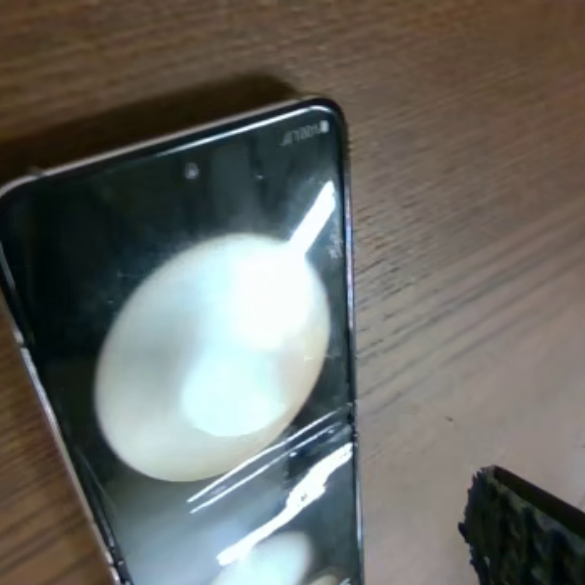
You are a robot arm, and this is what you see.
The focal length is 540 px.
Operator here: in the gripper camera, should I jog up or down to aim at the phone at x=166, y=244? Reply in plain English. It's up.
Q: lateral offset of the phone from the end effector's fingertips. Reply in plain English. Roughly 9 mm left for the phone.
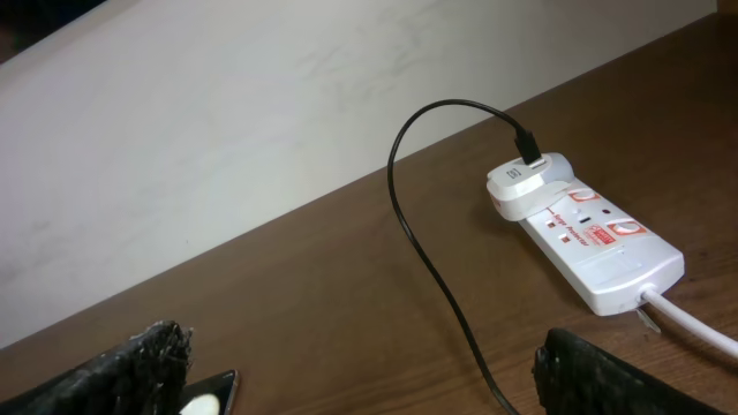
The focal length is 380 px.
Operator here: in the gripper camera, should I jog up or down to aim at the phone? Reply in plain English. It's down.
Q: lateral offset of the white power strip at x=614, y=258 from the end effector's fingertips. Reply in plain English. Roughly 172 mm right for the white power strip at x=614, y=258.
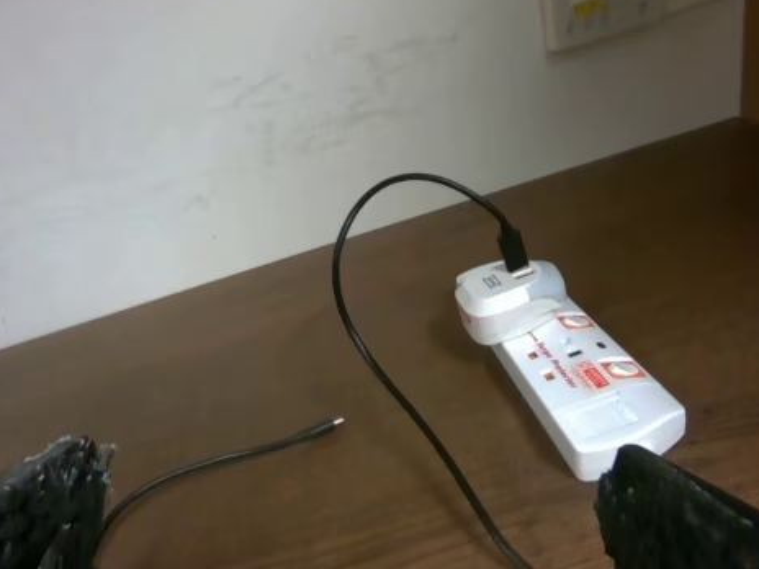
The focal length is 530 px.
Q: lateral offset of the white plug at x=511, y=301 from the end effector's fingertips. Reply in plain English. Roughly 97 mm right for the white plug at x=511, y=301.
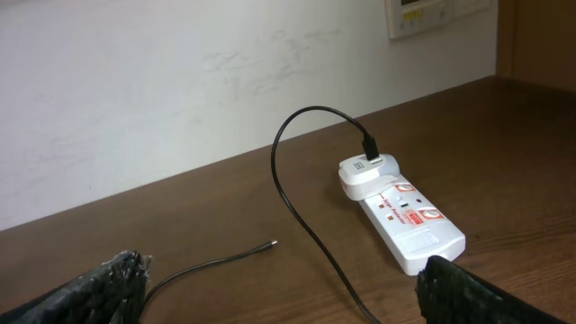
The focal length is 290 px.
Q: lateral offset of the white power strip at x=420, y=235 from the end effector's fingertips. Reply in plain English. Roughly 132 mm right for the white power strip at x=420, y=235.
